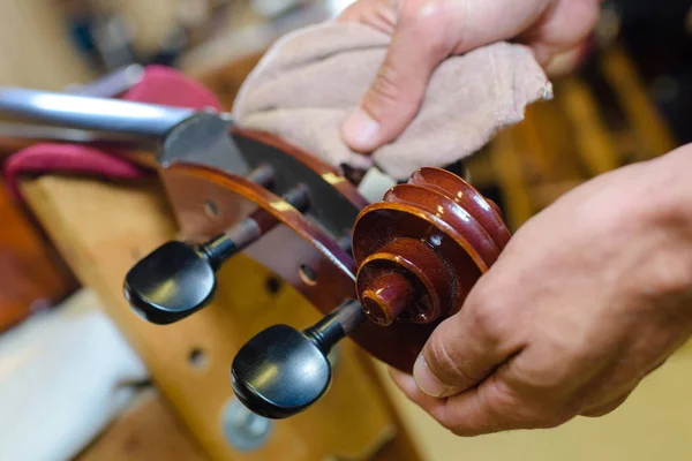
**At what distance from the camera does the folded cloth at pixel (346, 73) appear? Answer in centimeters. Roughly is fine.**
36 cm.

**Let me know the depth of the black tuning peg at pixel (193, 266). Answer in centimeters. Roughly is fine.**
33 cm.

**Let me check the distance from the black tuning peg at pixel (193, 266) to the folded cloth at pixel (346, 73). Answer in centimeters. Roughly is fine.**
10 cm.

